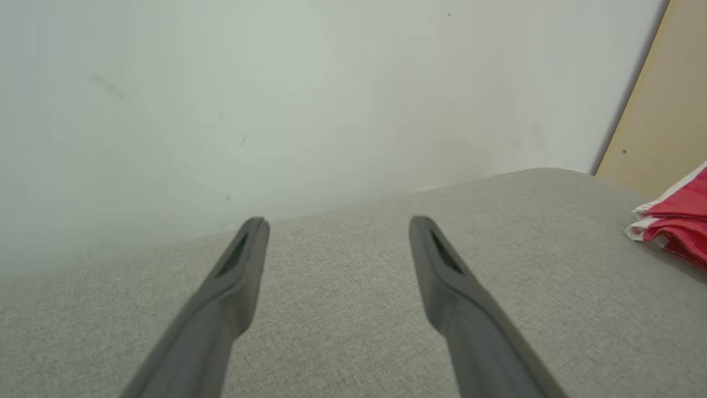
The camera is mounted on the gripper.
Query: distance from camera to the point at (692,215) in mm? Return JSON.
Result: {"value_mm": 315}
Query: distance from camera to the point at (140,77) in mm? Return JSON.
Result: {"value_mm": 411}
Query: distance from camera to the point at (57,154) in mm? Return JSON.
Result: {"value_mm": 392}
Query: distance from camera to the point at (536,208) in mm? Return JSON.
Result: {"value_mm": 413}
